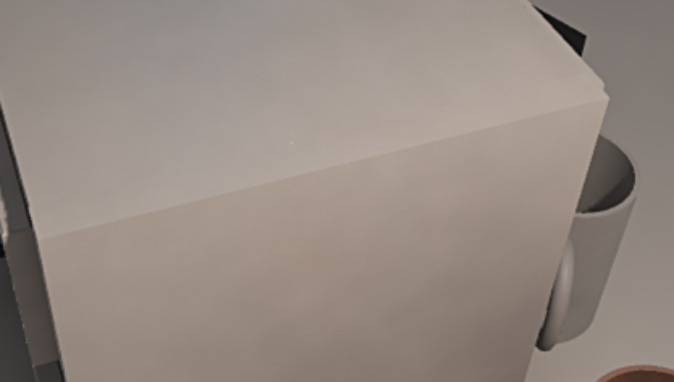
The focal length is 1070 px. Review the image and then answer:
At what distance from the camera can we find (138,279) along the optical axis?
1.325 feet

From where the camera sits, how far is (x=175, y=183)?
1.287 ft

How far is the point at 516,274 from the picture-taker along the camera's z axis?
504 millimetres

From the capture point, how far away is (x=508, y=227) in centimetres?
47.6

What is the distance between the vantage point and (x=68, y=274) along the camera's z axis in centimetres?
38.7

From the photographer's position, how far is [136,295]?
0.41 meters

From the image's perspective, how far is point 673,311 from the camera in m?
0.66

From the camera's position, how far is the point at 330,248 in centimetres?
43.7
